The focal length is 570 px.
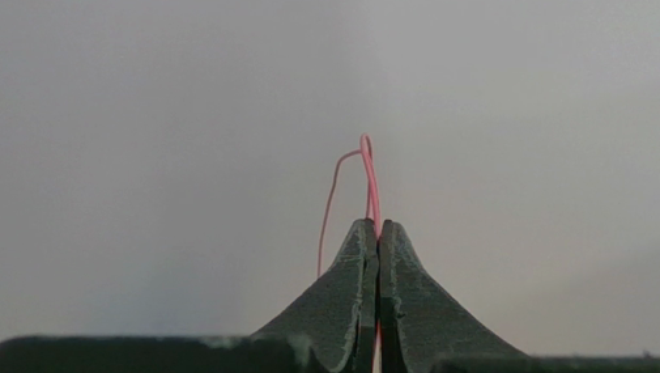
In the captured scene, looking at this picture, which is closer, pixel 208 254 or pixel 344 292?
pixel 344 292

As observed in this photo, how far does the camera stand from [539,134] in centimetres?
44.6

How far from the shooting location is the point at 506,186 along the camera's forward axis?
18.89 inches

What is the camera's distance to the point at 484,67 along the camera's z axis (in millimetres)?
403

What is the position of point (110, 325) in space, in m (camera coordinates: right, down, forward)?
(-0.203, 0.129, 0.550)

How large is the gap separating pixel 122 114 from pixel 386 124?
0.190 meters

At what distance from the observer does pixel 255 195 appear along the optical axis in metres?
0.464

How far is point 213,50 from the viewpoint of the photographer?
0.382 m

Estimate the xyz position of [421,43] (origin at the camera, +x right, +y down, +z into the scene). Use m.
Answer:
(0.065, -0.100, 0.389)

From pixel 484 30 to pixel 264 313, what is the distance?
0.335 meters

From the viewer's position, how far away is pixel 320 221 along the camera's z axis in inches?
19.19

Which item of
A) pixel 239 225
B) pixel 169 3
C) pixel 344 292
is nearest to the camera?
pixel 344 292

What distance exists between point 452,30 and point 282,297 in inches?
11.69

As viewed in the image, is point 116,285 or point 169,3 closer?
point 169,3

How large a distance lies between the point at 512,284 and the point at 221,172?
1.034 feet

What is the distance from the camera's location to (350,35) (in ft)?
1.252

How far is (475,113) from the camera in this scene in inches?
16.89

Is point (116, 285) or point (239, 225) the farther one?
point (116, 285)

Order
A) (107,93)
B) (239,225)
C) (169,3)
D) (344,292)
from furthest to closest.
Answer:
(239,225) > (107,93) > (169,3) > (344,292)

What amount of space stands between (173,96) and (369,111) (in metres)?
0.140

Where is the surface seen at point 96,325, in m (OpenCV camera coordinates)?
(-0.216, 0.128, 0.549)

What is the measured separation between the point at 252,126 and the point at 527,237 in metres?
0.280

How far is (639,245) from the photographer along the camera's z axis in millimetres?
545
